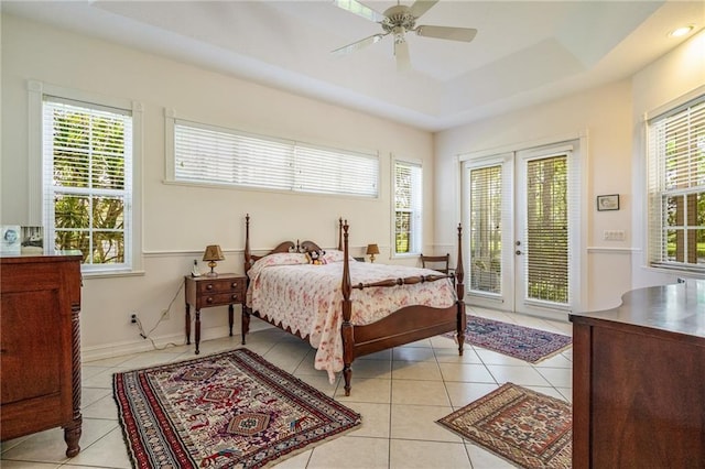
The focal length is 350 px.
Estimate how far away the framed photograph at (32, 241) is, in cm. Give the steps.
Opposite edges: (32, 225), (32, 253)
Real size ≈ 19.2 cm
Size in the image = 253 − 225 = 28 px
Depth = focal length × real size ÷ size in the image = 350 × 19.2 ÷ 28 = 240.0 cm
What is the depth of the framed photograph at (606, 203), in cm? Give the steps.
Opposite edges: (596, 202), (619, 202)
Real size ≈ 27.7 cm
Size in the image = 619 − 596 = 23 px
Depth = focal length × real size ÷ size in the image = 350 × 27.7 ÷ 23 = 421.5 cm
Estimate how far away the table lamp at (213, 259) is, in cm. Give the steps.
Opposite edges: (213, 244), (213, 274)
Real size ≈ 31.7 cm
Size in the image = 274 − 244 = 30 px
Depth = focal length × real size ÷ size in the image = 350 × 31.7 ÷ 30 = 369.8 cm
